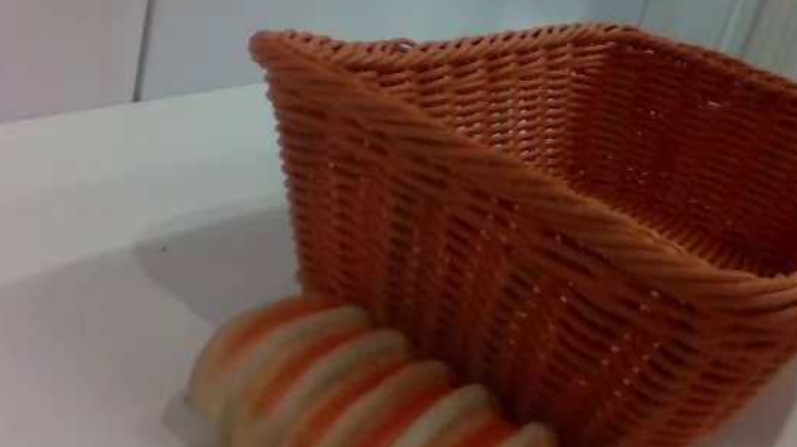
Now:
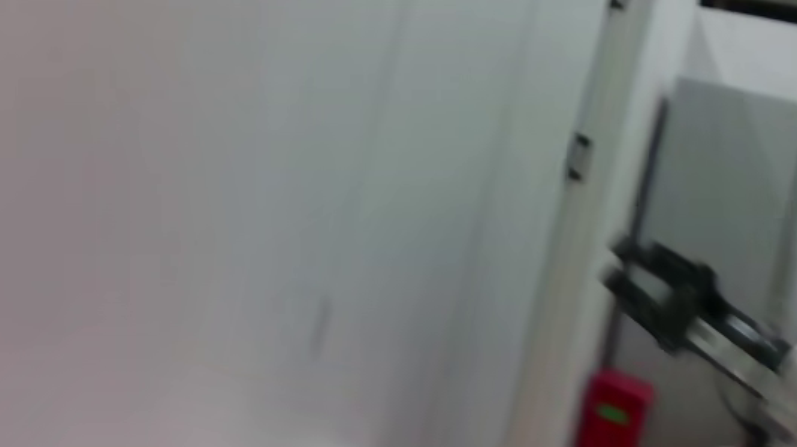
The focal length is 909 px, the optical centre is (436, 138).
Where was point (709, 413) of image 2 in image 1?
out of view
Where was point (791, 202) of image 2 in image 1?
out of view
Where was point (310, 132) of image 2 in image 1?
out of view
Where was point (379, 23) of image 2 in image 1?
out of view
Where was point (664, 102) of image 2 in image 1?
out of view
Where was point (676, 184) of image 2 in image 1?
out of view
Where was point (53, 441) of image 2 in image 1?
out of view
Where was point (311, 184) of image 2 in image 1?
out of view
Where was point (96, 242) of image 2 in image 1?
out of view
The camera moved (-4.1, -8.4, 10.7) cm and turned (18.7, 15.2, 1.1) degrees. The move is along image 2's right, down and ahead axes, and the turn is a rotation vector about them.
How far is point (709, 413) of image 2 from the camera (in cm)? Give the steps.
In image 1: out of view, so can't triangulate
Depth ≈ 244.0 cm
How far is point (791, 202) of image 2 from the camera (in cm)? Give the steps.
In image 1: out of view, so can't triangulate
Depth ≈ 257.4 cm
